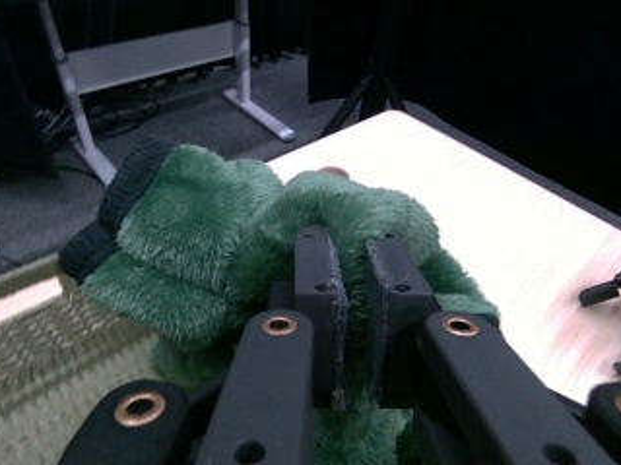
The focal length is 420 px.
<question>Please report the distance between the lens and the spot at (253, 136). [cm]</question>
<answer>190.3 cm.</answer>
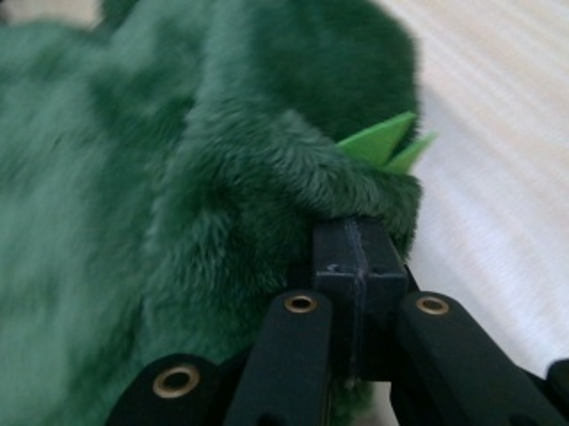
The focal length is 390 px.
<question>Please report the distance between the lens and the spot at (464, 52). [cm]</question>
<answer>15.6 cm.</answer>
